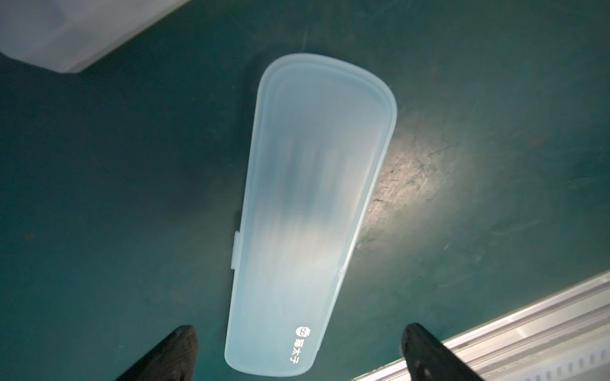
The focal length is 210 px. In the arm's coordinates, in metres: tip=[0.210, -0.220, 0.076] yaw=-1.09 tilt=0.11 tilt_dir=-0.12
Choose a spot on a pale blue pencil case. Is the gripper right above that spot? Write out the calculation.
Pale blue pencil case: at (310, 214)
Going straight down, the gripper lands at: (297, 246)
Gap right in the image ≈ 0.008 m
Gap up in the image ≈ 0.023 m
Image right, in the arm's axes = (cos(yaw), sin(yaw)) = (cos(-1.09), sin(-1.09)) = (0.462, -0.887)
Image up, in the arm's axes = (-sin(yaw), cos(yaw)) = (0.887, 0.462)
Move = gap right × image right + gap up × image up = 0.008 × (0.462, -0.887) + 0.023 × (0.887, 0.462) = (0.024, 0.004) m
Goal = tip + move = (0.210, -0.220) + (0.024, 0.004) = (0.234, -0.216) m
Distance to move = √(0.024² + 0.004²) = 0.024 m
Lined up (within 0.02 m)? 0.024 ≥ 0.02, so no
